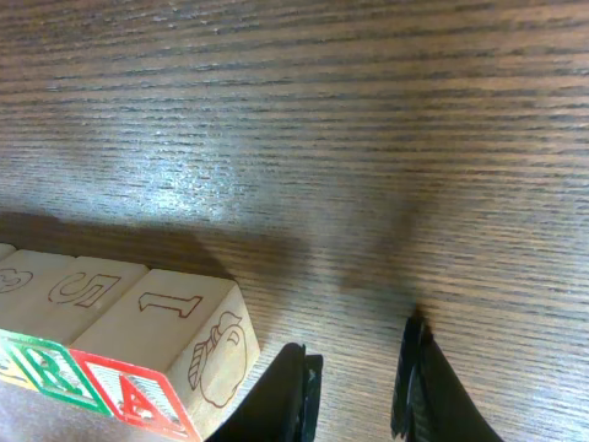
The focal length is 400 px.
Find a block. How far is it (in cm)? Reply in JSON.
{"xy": [167, 354], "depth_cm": 8.9}
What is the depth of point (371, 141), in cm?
7.4
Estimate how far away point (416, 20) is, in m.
0.061
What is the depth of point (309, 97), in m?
0.073
